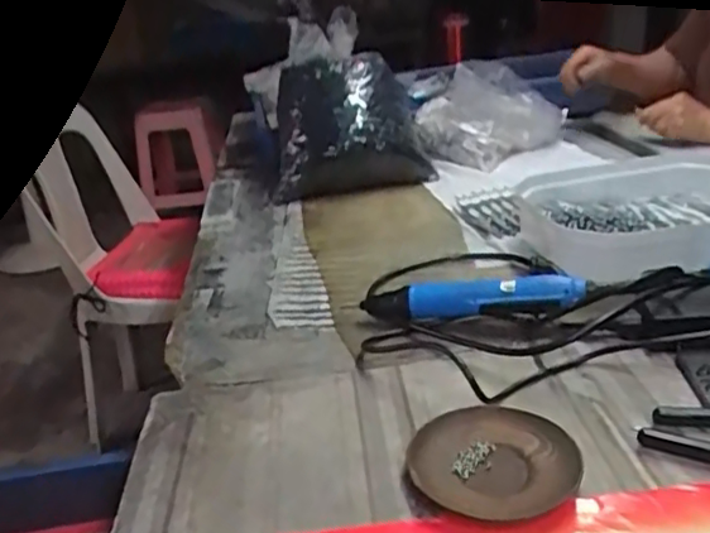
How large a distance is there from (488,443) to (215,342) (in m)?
0.314

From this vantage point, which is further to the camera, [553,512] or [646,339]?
[646,339]

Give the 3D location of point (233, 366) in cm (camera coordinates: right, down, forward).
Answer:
(-11.7, 9.6, 67.8)

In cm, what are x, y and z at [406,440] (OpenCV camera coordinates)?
(4.0, 13.5, 55.1)

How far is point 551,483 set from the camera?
18.86 inches

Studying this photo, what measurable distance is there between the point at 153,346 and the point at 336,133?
96.6cm

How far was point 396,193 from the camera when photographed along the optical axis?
1125 mm

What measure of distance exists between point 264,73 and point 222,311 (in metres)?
0.962

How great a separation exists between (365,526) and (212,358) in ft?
0.932

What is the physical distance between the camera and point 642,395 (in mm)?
578

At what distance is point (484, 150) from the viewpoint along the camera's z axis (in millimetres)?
1179

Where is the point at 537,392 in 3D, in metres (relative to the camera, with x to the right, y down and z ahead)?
(0.152, 0.105, 0.591)

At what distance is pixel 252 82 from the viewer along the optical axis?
63.21 inches

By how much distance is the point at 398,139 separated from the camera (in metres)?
1.115

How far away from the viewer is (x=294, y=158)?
1.136 m

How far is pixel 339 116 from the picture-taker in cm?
113.1

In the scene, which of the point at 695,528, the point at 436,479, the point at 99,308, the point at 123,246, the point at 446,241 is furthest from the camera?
the point at 123,246

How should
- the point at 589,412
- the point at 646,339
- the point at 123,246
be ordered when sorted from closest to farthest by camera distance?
1. the point at 589,412
2. the point at 646,339
3. the point at 123,246

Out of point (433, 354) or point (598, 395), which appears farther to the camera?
point (433, 354)

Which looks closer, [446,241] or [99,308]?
[446,241]

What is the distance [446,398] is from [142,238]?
4.145 ft

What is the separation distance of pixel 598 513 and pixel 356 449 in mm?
180

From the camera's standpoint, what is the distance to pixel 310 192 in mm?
1122
